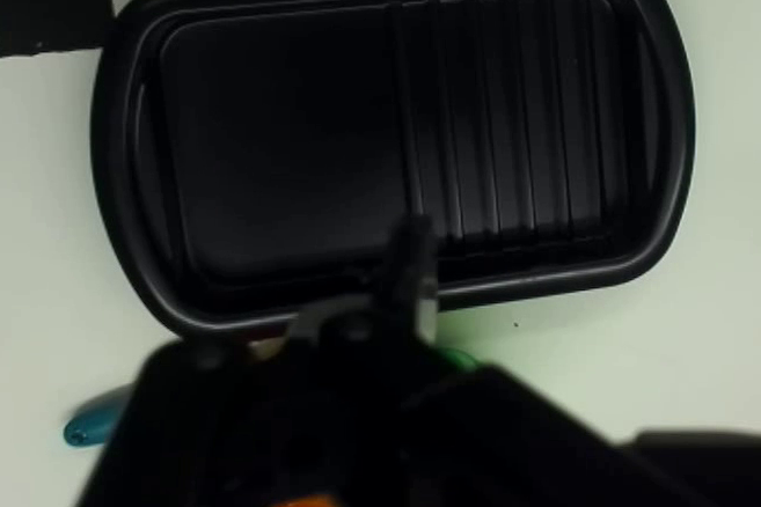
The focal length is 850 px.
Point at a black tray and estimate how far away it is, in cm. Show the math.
Pixel: (285, 134)
Opposite edges: (92, 168), (694, 118)
Span in the image = sqrt((694 - 92)**2 + (168 - 118)**2) = 604 px
Real span ~ 26.4 cm
Distance from the camera = focal length * real span / span in the image = 850 * 26.4 / 604 = 37.2 cm
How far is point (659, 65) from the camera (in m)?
0.391
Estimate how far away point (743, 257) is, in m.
0.429
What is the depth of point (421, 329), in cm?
12.7
